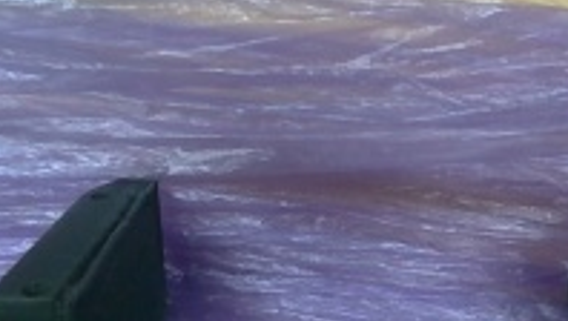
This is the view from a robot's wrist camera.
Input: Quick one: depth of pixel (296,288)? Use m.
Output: 0.108 metres
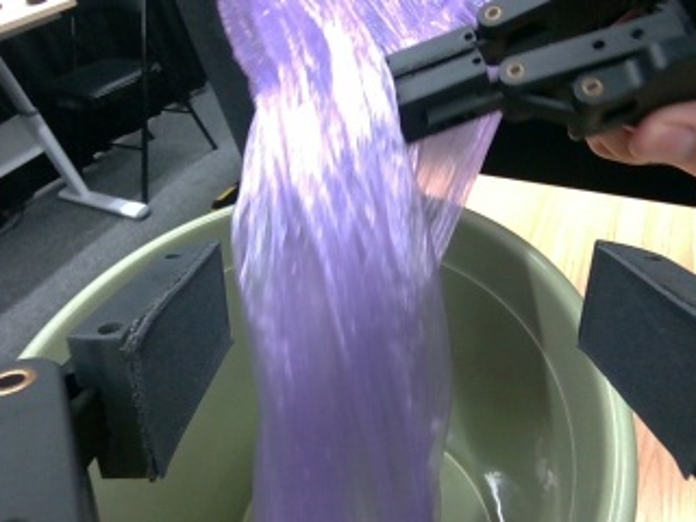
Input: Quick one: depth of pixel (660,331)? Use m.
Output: 0.073 metres
